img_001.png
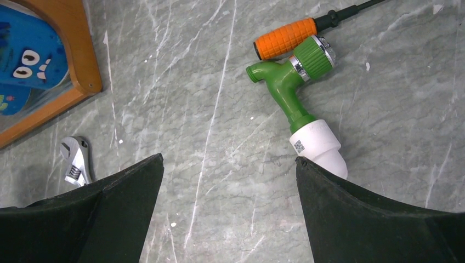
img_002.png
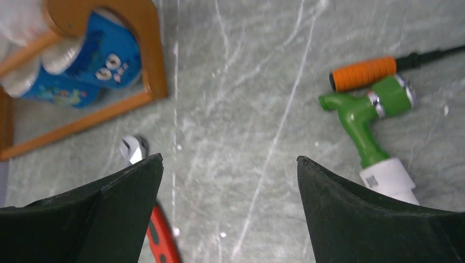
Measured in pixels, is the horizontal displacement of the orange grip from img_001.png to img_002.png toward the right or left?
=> right
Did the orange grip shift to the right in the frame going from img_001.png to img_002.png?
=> yes
